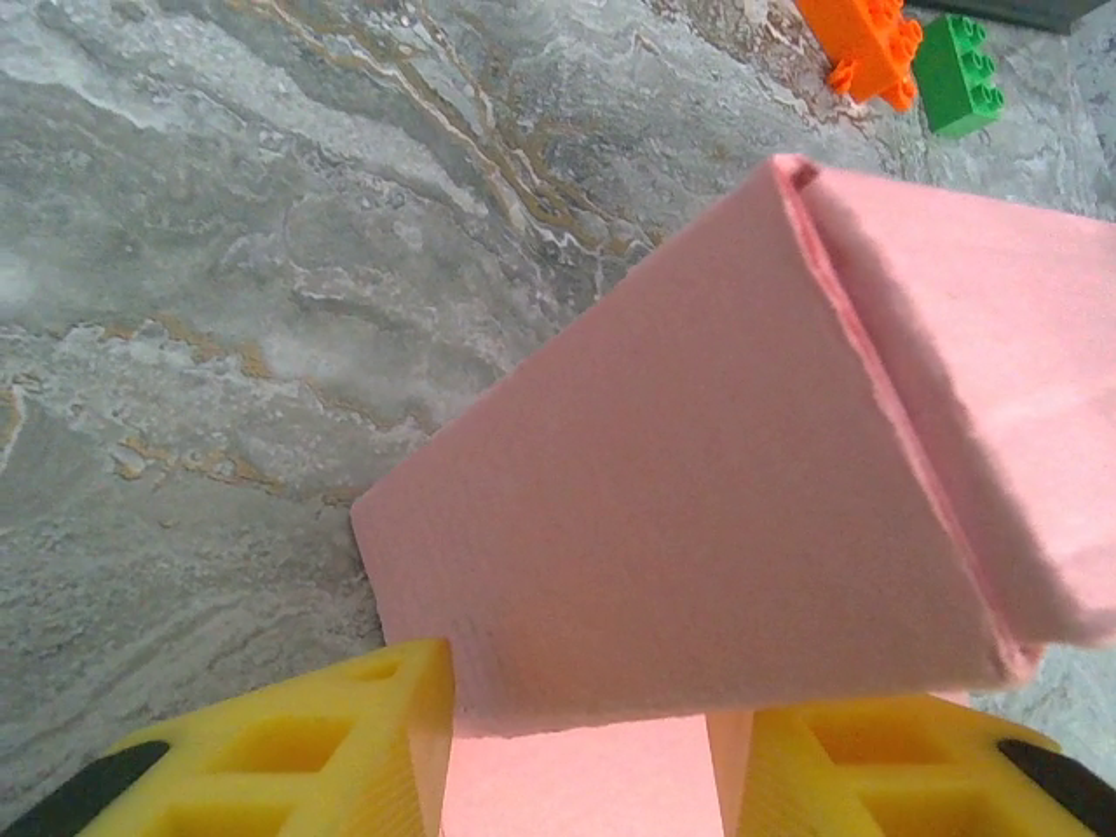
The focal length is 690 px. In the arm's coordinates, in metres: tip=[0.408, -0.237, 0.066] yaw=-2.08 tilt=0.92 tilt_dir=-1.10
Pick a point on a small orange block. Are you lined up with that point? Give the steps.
Small orange block: pixel (869, 42)
Spot straight below the gripper: (428, 658)
Gap right in the picture ≈ 0.158 m
Gap up in the picture ≈ 0.219 m
Picture right, in the arm's axes = (cos(yaw), sin(yaw)) = (cos(-2.08), sin(-2.08)) = (-0.487, -0.873)
Picture up, in the arm's axes = (-sin(yaw), cos(yaw)) = (0.873, -0.487)
Move = gap right × picture right + gap up × picture up = 0.158 × (-0.487, -0.873) + 0.219 × (0.873, -0.487) = (0.114, -0.245) m
Target = tip + move = (0.408, -0.237) + (0.114, -0.245) = (0.522, -0.482) m
Distance to move = √(0.114² + (-0.245)²) = 0.270 m
Lined up (within 0.02 m)? 0.270 ≥ 0.02, so no
